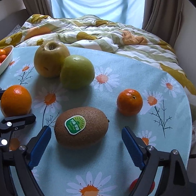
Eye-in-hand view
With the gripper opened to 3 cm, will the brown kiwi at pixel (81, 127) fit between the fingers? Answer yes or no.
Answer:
no
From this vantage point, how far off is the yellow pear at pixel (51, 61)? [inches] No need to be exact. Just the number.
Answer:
6
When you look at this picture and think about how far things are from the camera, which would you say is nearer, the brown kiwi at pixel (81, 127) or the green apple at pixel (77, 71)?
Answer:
brown kiwi
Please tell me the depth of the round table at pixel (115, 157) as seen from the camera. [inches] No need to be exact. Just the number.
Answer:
4
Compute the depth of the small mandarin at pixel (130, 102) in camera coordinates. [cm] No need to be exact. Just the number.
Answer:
11
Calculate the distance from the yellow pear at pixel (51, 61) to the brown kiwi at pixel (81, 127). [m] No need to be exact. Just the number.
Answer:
0.11
